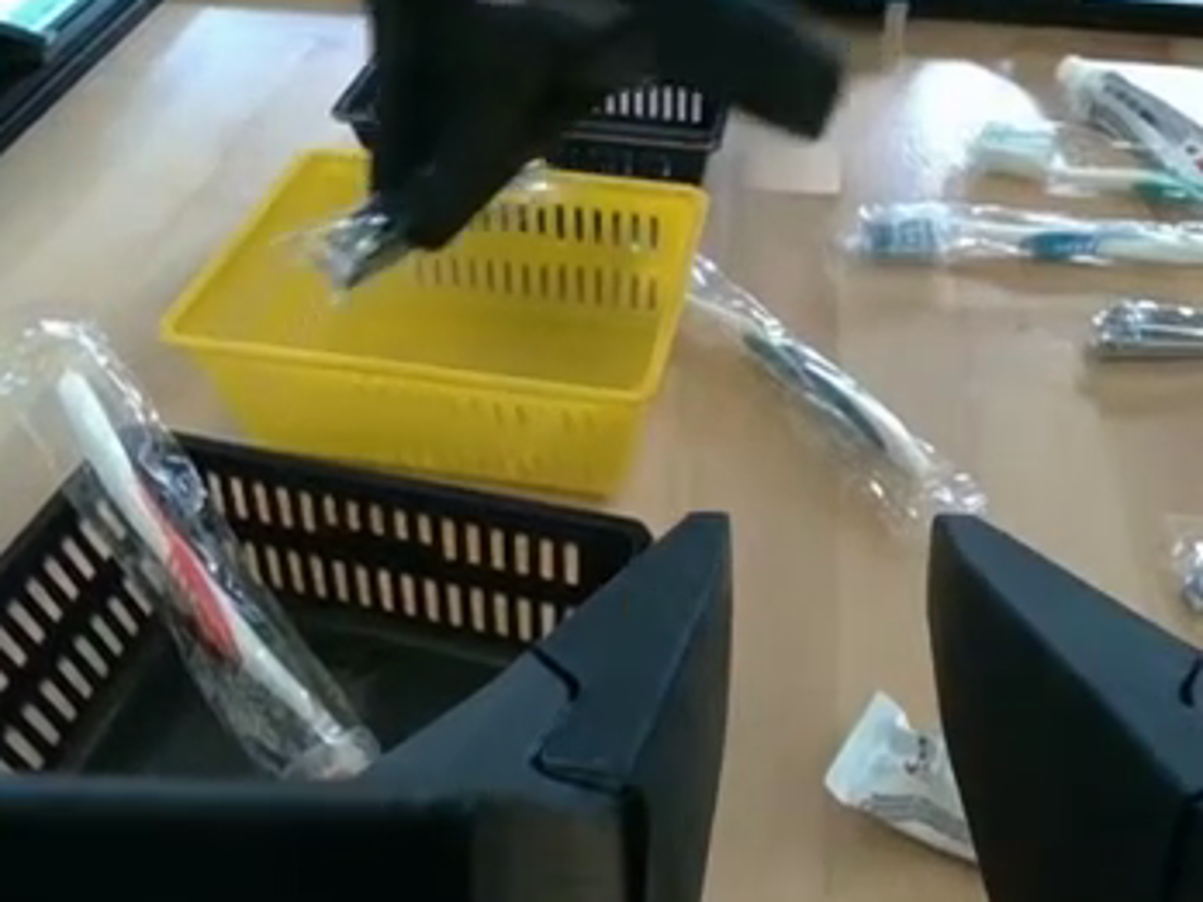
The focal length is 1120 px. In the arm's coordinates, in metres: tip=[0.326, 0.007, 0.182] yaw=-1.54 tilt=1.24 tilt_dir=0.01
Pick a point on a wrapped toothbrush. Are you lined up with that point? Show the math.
Wrapped toothbrush: at (174, 547)
Where the gripper would land if lowered vertically: below the picture
Gap right in the picture ≈ -0.142 m
Gap up in the picture ≈ 0.114 m
Picture right, in the arm's axes = (cos(yaw), sin(yaw)) = (cos(-1.54), sin(-1.54)) = (0.031, -1.000)
Picture up, in the arm's axes = (-sin(yaw), cos(yaw)) = (1.000, 0.031)
Move = gap right × picture right + gap up × picture up = -0.142 × (0.031, -1.000) + 0.114 × (1.000, 0.031) = (0.110, 0.146) m
New position = tip + move = (0.326, 0.007) + (0.110, 0.146) = (0.436, 0.153) m
Distance to move = √(0.110² + 0.146²) = 0.183 m
Lined up (within 0.02 m)? 0.183 ≥ 0.02, so no
